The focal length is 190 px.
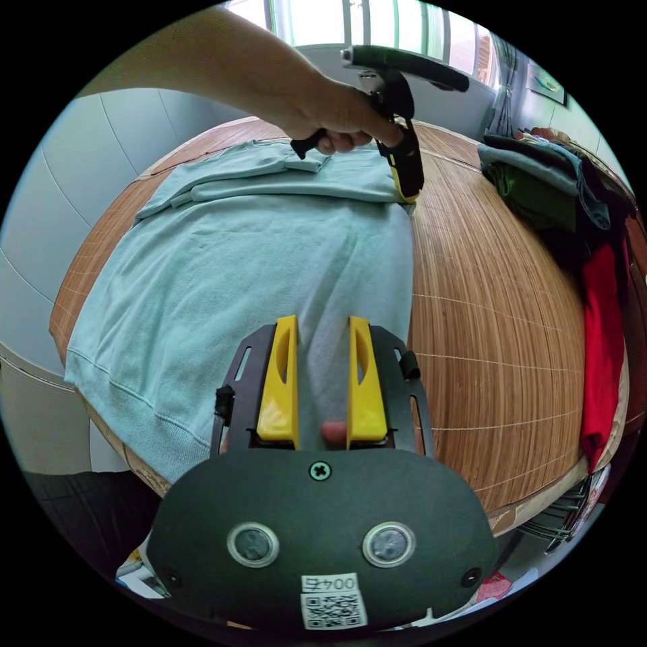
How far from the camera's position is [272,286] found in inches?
7.35

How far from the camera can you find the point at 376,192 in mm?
223

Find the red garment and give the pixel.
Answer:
[602,350]

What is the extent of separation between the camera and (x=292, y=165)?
25.6 centimetres

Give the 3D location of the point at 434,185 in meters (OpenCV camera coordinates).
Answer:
(0.220, -0.285, 0.271)

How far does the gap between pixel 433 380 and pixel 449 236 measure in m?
0.209

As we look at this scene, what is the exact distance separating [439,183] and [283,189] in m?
0.318

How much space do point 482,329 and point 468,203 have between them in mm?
291

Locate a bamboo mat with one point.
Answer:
[499,323]

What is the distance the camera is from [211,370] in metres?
0.151

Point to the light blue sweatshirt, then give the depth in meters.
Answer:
[222,283], 0.190 meters

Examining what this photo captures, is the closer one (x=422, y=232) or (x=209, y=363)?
(x=209, y=363)

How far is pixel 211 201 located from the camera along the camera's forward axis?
0.793 ft

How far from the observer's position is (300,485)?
0.042 metres

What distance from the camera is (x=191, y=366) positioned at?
0.150 m

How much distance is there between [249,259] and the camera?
0.202 m

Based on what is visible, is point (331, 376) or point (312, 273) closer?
point (331, 376)

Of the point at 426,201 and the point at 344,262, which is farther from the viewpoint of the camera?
the point at 426,201

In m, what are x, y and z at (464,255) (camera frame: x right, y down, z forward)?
(0.194, -0.101, 0.204)

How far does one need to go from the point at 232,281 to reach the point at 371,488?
0.214m
